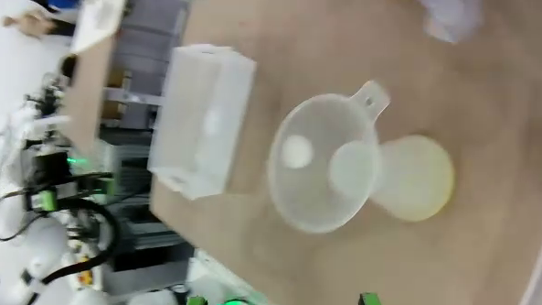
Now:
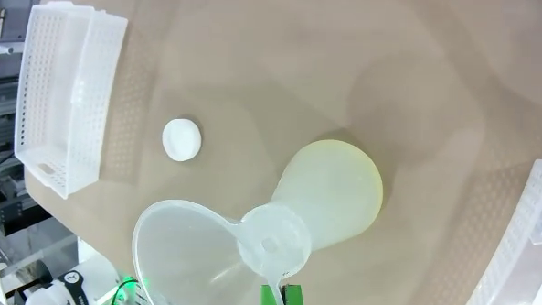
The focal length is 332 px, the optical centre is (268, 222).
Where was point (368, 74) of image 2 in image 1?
[436, 90]
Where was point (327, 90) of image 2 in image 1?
[407, 106]
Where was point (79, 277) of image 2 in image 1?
[187, 290]
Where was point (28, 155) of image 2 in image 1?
[161, 170]
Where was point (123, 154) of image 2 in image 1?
[247, 170]
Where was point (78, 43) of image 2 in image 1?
[213, 83]
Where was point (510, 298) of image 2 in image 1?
out of view
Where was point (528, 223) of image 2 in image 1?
out of view
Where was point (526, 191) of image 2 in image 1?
out of view
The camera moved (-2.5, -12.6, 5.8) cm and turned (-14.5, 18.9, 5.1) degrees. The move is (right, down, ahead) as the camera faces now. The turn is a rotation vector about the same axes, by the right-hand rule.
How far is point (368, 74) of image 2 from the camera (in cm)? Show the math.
In image 1: (436, 90)
Lens distortion: too large to triangulate
Estimated depth ≈ 29.4 cm
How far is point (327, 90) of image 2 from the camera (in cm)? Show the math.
In image 1: (407, 106)
Lens distortion: too large to triangulate
Estimated depth ≈ 31.6 cm
